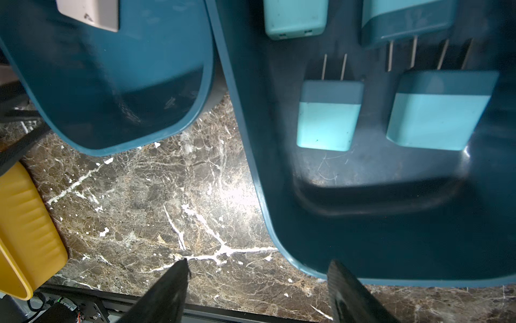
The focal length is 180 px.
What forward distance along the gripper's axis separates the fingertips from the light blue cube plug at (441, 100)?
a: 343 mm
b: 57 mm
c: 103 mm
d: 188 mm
b
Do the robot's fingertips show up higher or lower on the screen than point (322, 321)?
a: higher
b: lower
a
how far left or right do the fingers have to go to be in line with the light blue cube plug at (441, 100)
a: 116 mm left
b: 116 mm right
b
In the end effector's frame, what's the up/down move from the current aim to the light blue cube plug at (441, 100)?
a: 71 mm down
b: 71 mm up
b
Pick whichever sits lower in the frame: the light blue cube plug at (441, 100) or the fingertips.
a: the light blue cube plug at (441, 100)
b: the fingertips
b
